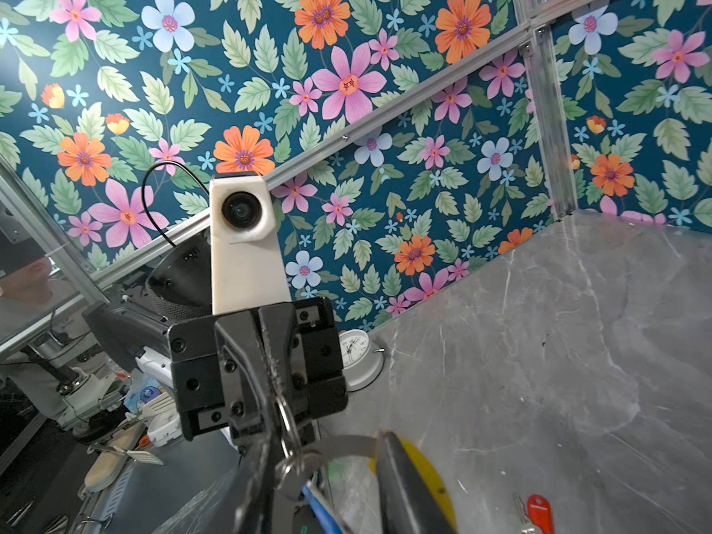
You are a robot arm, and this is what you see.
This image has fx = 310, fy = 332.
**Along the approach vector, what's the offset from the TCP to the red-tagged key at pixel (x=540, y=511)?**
0.12 metres.

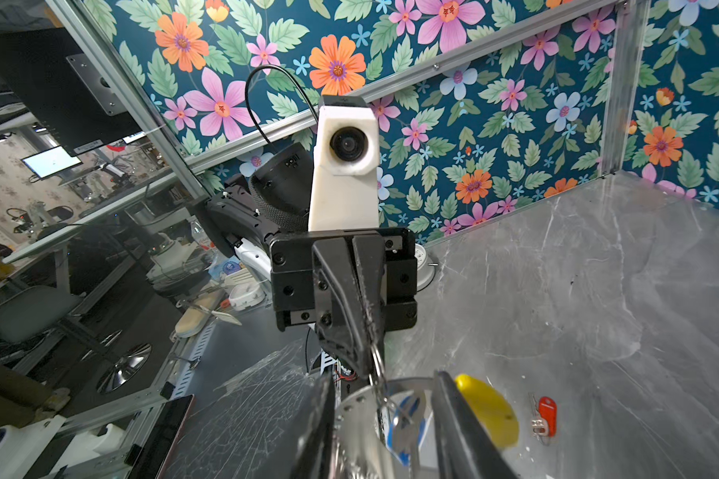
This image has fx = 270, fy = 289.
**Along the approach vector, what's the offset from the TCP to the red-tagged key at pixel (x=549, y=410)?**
0.17 metres.

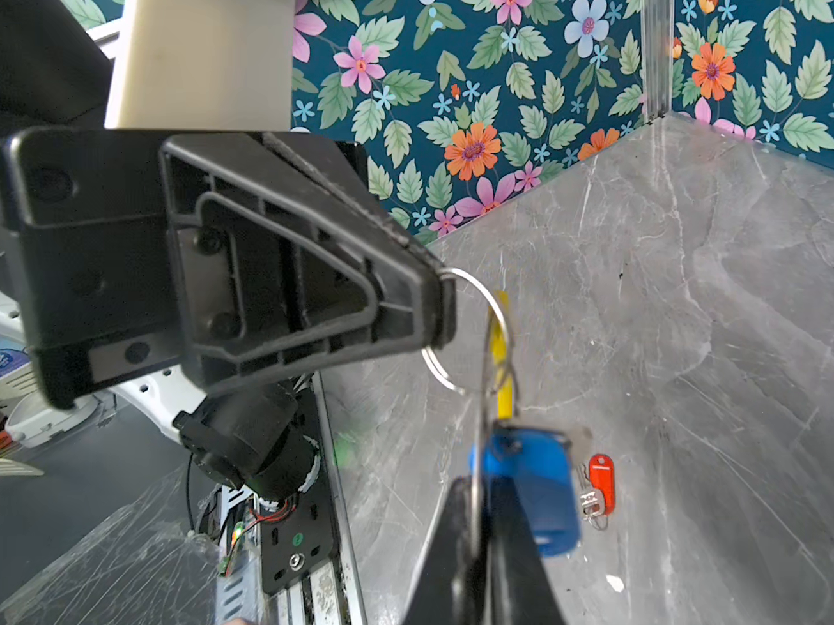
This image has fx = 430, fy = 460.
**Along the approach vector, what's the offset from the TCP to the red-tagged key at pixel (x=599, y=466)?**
0.20 metres.

